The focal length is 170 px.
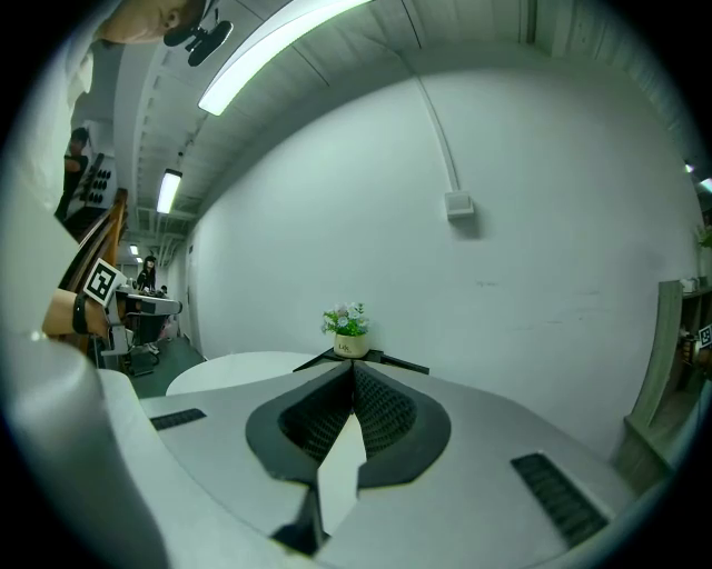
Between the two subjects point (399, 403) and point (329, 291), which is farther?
point (329, 291)

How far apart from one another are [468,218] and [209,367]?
112.0 cm

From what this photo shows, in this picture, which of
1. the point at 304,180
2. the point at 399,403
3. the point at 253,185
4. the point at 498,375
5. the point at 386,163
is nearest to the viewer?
the point at 399,403

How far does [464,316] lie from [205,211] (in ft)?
10.255

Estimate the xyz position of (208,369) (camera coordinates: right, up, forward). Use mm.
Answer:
(-578, -347, 488)

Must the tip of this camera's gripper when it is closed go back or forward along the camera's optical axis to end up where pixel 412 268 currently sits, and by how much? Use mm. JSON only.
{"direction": "forward", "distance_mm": 477}

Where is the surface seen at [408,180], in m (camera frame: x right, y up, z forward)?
(0.204, 0.391, 0.584)

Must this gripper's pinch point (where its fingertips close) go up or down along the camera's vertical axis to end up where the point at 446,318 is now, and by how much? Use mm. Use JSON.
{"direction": "down", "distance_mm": 74}

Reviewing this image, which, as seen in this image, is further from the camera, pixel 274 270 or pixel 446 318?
pixel 274 270

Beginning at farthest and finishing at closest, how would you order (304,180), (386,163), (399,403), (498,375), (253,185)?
(253,185) → (304,180) → (386,163) → (498,375) → (399,403)

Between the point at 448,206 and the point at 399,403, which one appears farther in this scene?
the point at 448,206

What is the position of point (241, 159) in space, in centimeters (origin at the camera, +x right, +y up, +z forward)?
(-119.2, 127.0, 133.0)

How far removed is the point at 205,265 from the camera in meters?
1.712

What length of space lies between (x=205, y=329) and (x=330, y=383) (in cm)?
268.7

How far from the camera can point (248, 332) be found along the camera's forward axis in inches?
44.42

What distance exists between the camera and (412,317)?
58.2 centimetres

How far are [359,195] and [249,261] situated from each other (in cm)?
92.4

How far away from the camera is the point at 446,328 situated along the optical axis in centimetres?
52.5

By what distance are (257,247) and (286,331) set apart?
613mm

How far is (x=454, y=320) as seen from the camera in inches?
20.20

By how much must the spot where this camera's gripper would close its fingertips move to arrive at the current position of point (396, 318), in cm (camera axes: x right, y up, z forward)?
(15.6, -8.6, 50.3)

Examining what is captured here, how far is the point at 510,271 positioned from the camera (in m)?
0.429

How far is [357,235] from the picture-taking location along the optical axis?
689mm

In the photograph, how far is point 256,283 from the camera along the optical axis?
3.467ft

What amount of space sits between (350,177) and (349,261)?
39.8cm

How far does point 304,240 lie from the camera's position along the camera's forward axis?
83.4 centimetres

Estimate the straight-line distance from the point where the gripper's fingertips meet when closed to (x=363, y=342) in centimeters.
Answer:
47.8
